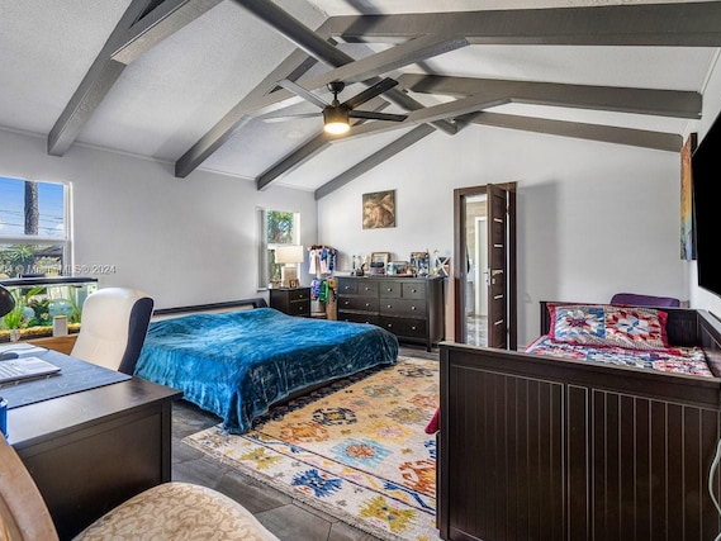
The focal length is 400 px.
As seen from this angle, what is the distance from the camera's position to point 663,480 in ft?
4.39

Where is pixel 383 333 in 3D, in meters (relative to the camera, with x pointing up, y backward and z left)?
(-0.72, -4.58, -0.26)

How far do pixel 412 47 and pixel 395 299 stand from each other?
3.52 m

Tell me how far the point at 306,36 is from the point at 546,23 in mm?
1749

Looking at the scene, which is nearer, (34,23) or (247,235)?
(34,23)

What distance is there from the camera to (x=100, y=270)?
14.6ft

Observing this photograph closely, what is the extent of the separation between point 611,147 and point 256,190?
4.77 metres

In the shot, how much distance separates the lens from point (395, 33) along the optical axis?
309 centimetres

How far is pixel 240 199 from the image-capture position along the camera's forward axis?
598cm

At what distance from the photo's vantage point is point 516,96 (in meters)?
3.72

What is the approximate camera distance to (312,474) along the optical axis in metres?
2.39

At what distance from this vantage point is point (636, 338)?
301cm

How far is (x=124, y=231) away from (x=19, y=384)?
358 cm

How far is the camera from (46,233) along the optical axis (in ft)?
13.6

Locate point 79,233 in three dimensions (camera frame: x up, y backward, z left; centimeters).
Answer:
(39, -431, 299)

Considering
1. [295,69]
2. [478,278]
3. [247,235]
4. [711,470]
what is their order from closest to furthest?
[711,470] → [295,69] → [247,235] → [478,278]

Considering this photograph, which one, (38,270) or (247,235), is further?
(247,235)

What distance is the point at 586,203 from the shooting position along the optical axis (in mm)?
4787

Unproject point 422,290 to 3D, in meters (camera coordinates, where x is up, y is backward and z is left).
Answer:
(-0.28, -5.59, -0.86)

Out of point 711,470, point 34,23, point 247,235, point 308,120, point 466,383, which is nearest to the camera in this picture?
point 711,470

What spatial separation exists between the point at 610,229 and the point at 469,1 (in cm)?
323

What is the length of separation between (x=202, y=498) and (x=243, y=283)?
198 inches

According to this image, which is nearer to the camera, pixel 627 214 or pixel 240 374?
pixel 240 374
